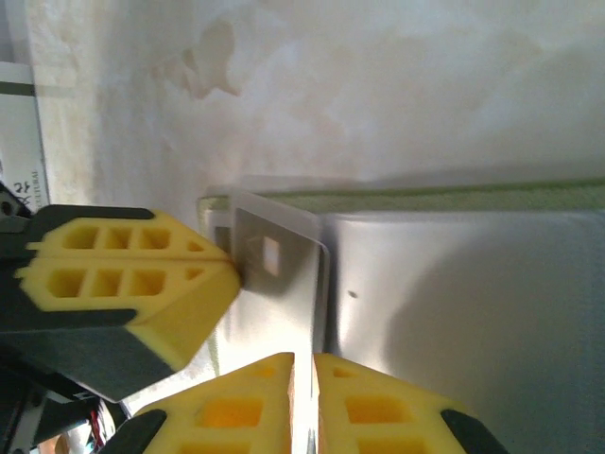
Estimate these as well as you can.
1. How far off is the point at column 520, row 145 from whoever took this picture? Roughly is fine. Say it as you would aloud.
seven centimetres
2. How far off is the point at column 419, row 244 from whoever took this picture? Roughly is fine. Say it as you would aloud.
nine centimetres
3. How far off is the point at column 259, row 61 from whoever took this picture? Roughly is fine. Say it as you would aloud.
twelve centimetres
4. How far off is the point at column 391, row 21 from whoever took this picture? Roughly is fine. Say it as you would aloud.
eight centimetres
